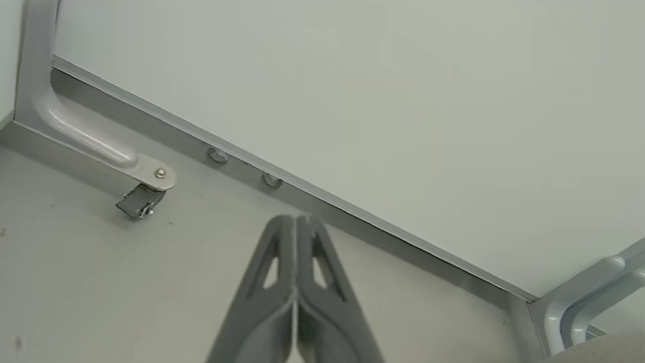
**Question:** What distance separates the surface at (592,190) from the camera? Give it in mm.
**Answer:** 707 mm

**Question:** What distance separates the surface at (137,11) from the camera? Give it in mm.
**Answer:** 560 mm

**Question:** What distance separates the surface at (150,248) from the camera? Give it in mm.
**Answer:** 584 mm

